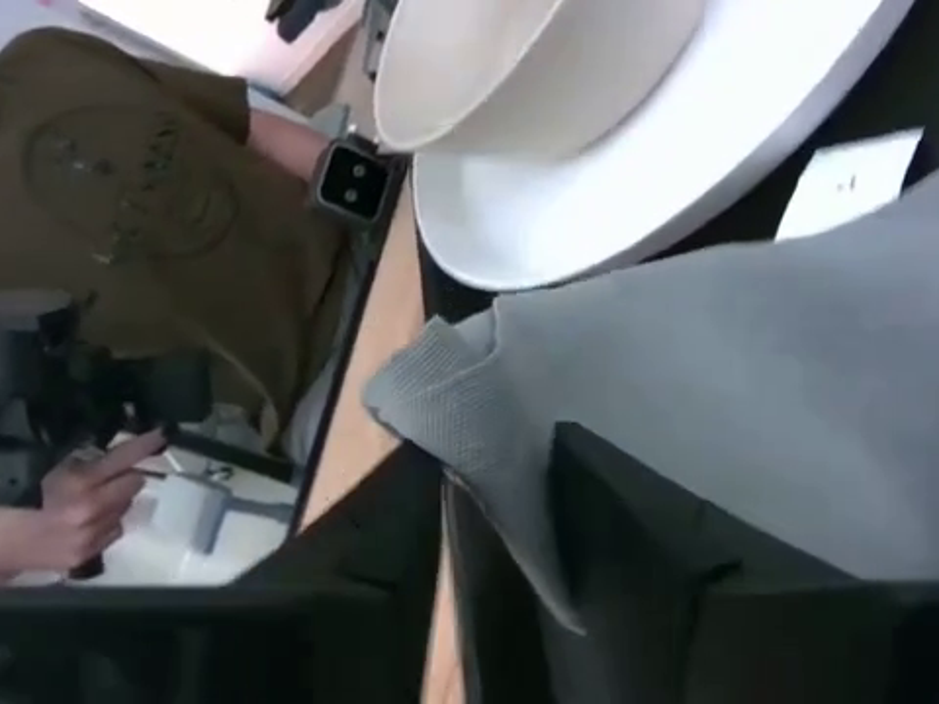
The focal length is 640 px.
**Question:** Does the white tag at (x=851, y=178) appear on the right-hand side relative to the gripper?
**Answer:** Yes

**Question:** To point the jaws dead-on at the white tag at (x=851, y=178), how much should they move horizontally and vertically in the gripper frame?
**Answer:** 9.7 centimetres right; 4.0 centimetres up

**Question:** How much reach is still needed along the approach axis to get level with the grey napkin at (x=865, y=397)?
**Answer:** 2.5 centimetres

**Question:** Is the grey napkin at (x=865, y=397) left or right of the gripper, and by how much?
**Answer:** 7.6 centimetres right

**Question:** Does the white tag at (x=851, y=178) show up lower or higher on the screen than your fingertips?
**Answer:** Higher

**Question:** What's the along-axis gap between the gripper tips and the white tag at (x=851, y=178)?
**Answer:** 8.1 centimetres

